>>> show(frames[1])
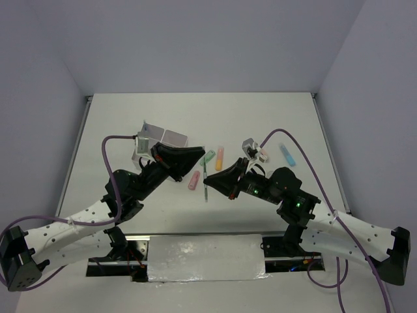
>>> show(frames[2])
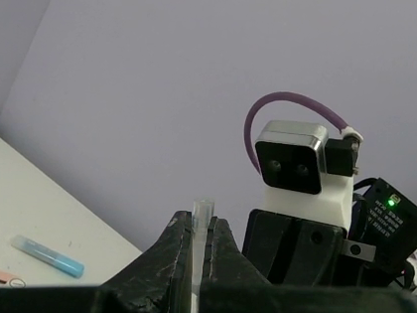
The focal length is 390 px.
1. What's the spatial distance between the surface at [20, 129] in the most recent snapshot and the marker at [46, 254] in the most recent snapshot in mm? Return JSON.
{"result_mm": 388}
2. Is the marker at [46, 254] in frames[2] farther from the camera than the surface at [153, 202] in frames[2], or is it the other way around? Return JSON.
{"result": "surface at [153, 202] in frames[2]"}
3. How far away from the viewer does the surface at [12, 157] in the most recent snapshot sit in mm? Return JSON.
{"result_mm": 817}
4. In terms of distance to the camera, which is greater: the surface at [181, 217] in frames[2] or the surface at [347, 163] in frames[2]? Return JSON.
{"result": "surface at [347, 163] in frames[2]"}
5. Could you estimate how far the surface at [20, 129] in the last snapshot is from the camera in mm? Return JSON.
{"result_mm": 887}
